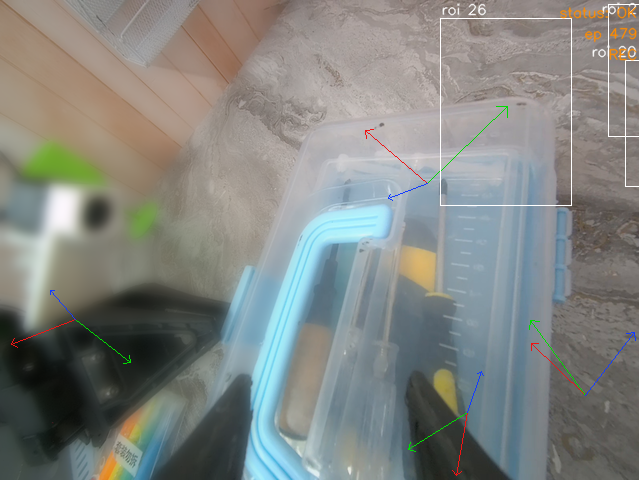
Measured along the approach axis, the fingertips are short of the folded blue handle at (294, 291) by 5.1 cm.
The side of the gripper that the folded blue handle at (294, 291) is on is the left.
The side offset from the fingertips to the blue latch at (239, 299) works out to 5.7 cm left.
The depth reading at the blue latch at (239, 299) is 17.8 cm.
